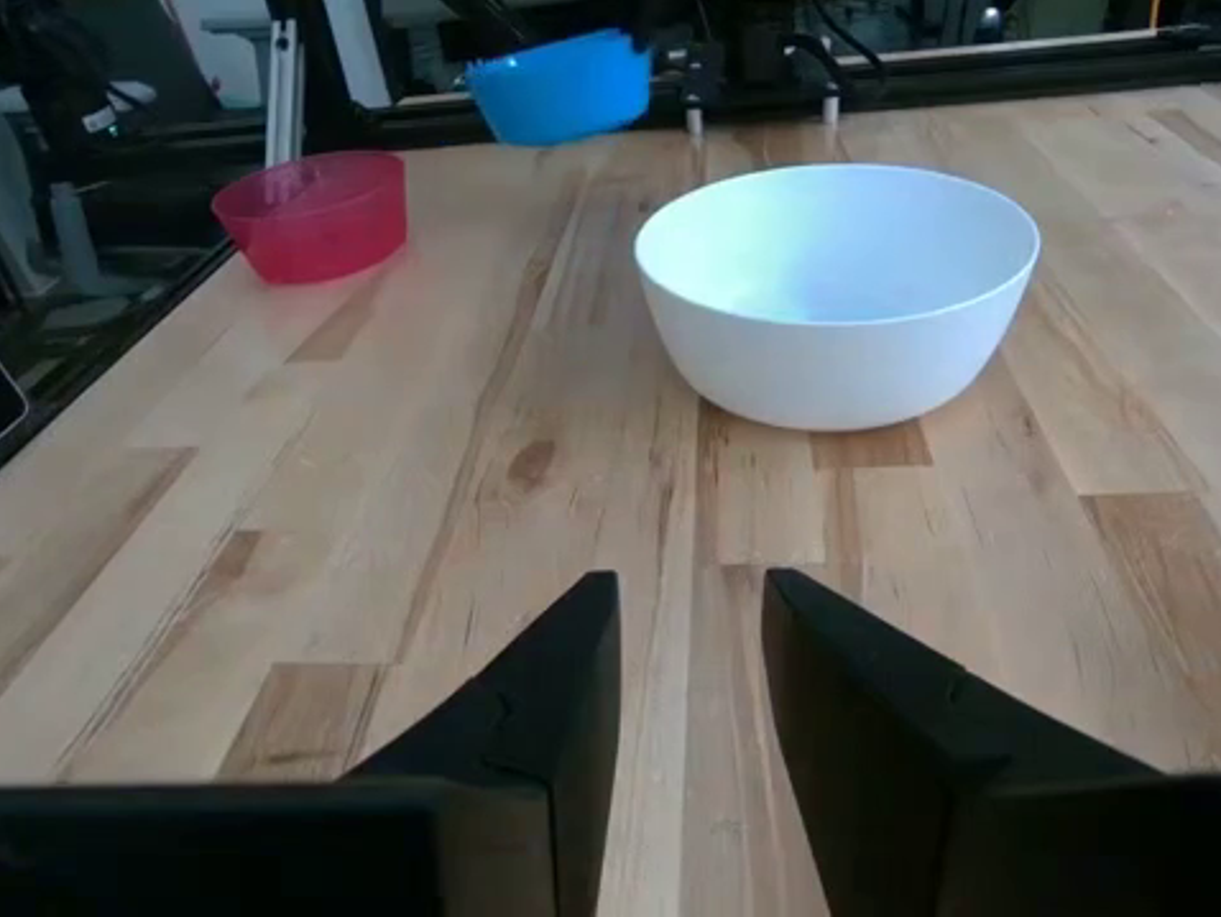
Question: If this picture were projected onto a screen, which side would the red bowl at pixel 315,213 be on for the audience in front: left or right?
A. left B. right
Answer: A. left

Question: If the red bowl at pixel 315,213 were pushed sideways toward the image's nearest edge, would it go right or left?
A. left B. right
Answer: A. left

